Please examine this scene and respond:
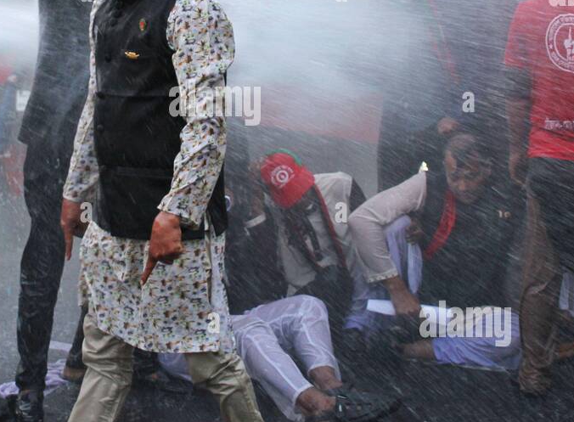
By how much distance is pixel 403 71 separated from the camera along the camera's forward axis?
5.24 metres

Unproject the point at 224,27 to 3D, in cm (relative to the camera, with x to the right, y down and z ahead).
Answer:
(-17, -49, 278)

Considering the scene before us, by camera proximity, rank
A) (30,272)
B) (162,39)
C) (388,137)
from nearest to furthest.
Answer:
(162,39) → (30,272) → (388,137)

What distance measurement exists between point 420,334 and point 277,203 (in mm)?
760

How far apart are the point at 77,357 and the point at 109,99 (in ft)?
5.04

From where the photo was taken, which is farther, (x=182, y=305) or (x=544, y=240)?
(x=544, y=240)

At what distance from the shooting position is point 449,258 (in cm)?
424

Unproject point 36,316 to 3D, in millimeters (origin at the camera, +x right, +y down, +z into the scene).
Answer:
(-899, 378, 3720)

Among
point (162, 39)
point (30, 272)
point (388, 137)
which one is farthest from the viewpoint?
point (388, 137)

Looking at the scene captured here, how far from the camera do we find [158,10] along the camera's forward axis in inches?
110

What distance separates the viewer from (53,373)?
4.18m

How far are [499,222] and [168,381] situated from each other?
1.44m

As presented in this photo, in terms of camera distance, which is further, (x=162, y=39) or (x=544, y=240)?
(x=544, y=240)

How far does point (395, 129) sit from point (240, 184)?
886 mm

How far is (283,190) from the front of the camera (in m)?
4.15

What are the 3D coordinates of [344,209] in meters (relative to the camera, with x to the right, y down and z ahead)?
(0.24, -0.01, 4.39)

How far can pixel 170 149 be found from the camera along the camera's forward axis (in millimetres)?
2859

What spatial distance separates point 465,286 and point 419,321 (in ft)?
0.77

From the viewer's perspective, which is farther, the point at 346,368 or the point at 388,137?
the point at 388,137

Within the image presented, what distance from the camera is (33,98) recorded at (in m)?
3.70

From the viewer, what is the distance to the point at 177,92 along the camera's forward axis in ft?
9.25

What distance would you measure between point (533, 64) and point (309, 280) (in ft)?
3.93

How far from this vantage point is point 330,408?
3.63 m
